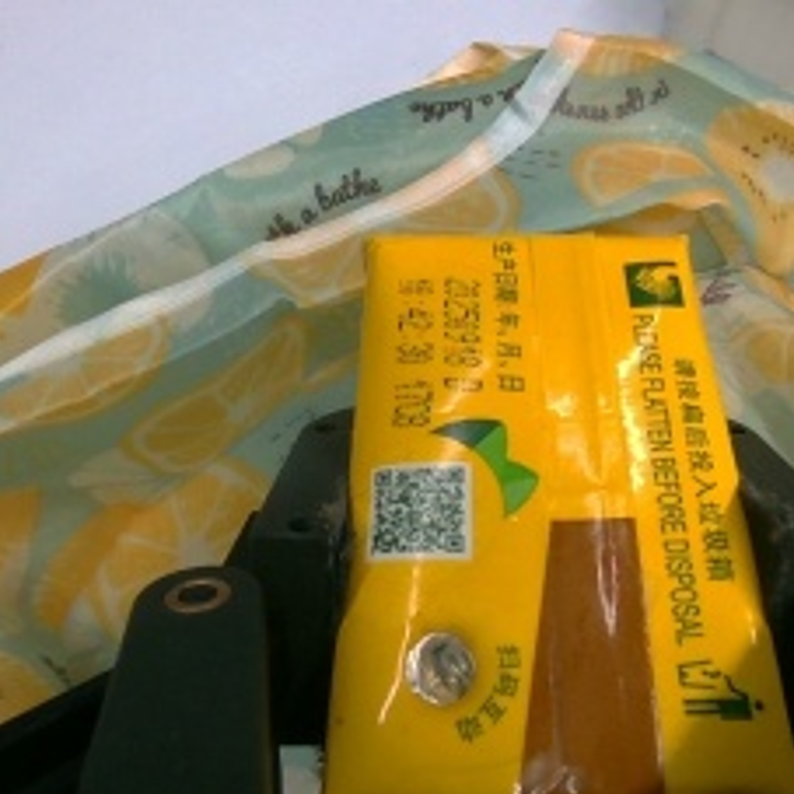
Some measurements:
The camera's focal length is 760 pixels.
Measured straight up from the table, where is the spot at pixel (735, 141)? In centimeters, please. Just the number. 5.4
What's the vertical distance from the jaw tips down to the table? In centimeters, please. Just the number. 7.6
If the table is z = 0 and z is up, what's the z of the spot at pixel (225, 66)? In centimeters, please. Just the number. 0.0
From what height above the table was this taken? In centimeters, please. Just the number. 18.3
